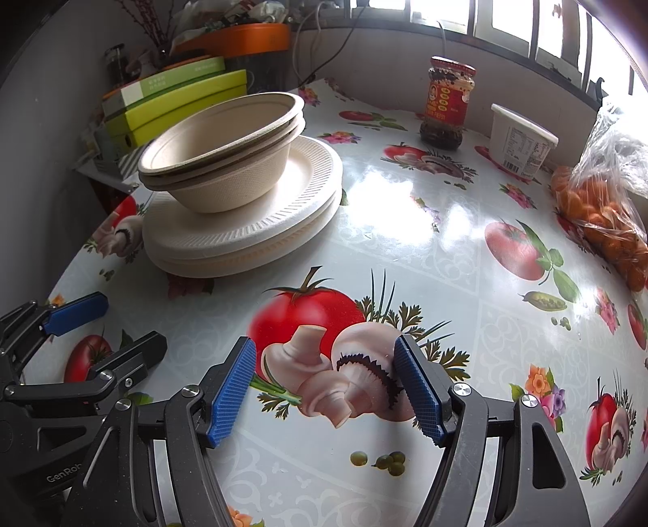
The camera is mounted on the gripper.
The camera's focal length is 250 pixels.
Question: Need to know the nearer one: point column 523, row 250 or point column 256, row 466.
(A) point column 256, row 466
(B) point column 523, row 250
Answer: A

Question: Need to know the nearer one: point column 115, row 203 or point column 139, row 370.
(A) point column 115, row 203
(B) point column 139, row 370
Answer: B

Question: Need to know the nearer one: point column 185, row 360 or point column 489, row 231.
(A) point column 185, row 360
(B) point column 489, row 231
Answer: A

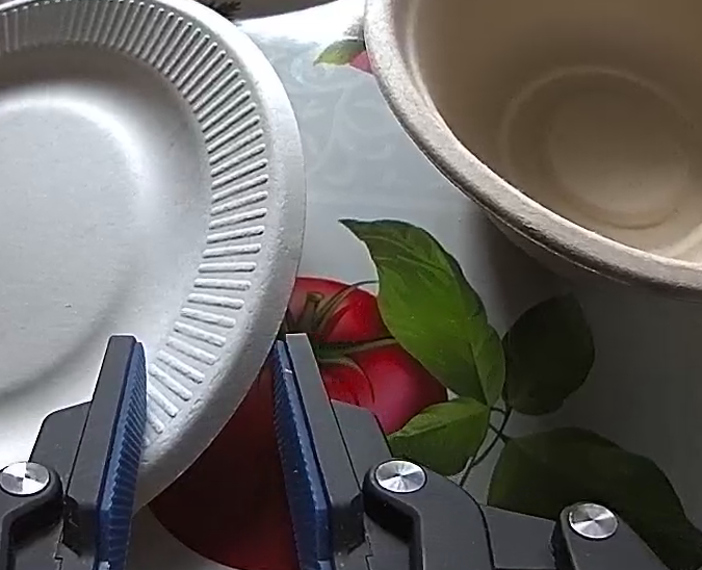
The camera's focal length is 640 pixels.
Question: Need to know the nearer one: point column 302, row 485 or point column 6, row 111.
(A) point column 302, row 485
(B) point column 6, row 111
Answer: A

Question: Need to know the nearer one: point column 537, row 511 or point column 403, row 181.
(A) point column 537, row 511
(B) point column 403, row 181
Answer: A

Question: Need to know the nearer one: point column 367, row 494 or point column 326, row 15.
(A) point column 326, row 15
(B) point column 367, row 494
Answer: B

